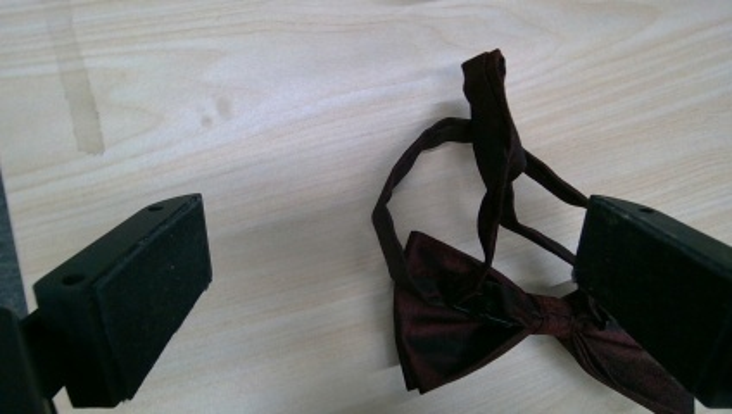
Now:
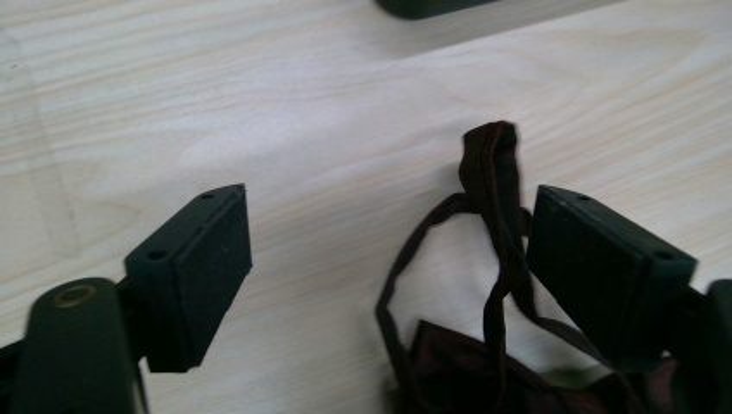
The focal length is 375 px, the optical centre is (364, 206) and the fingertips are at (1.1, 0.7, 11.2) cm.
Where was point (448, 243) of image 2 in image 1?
[439, 167]
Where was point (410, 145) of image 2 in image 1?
[409, 80]
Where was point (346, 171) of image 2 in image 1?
[350, 97]
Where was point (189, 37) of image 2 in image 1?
out of view
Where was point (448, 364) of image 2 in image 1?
[435, 268]
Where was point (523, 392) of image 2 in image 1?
[500, 286]
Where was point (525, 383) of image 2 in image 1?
[503, 284]
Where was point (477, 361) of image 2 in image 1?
[461, 267]
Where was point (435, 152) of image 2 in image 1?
[430, 88]
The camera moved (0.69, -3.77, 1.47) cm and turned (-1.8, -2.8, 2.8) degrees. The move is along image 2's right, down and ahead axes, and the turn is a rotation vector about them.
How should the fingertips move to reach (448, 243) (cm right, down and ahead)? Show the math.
Same point in image 1: (439, 167)
Lens distortion: small
Without the rotation = (439, 167) rotated by (1.8, 2.8, -2.8) degrees = (456, 150)
Disparity in y = 150 - 243 = -93 px
Pixels from centre = 150 - 206 = -56 px
Depth = (focal length × move down - pixels from centre × move ahead) / disparity = (375 × (-3.77) - (-56) × 1.47) / (-93) = (-1413.75 - (-82.32)) / (-93) = -1331.43 / (-93) = 14.3 cm
Right of the camera = (x - centre x) × depth / focal length = (448 - 364) × 14.3 / 375 = 3.2 cm
Down from the camera = (y - centre y) × depth / focal length = (243 - 206) × 14.3 / 375 = 1.4 cm
From the fingertips = (right, down, depth) - fingertips = (3.2, 1.4, 14.3) - (1.1, 0.7, 11.2) = (2.1, 0.7, 3.1) cm
Between the fingers? no
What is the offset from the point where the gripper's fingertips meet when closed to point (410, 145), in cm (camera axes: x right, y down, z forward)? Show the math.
Same point in image 1: (409, 80)
Lens distortion: small
Without the rotation = (409, 80) rotated by (1.8, 2.8, -2.8) degrees = (422, 63)
Disparity in y = 63 - 145 = -82 px
Pixels from centre = 63 - 206 = -143 px
Depth = (focal length × move down - pixels from centre × move ahead) / disparity = (375 × (-3.77) - (-143) × 1.47) / (-82) = (-1413.75 - (-210.21)) / (-82) = -1203.54 / (-82) = 14.7 cm
Right of the camera = (x - centre x) × depth / focal length = (410 - 364) × 14.7 / 375 = 1.8 cm
Down from the camera = (y - centre y) × depth / focal length = (145 - 206) × 14.7 / 375 = -2.4 cm
From the fingertips = (right, down, depth) - fingertips = (1.8, -2.4, 14.7) - (1.1, 0.7, 11.2) = (0.7, -3.1, 3.5) cm
Between the fingers? no
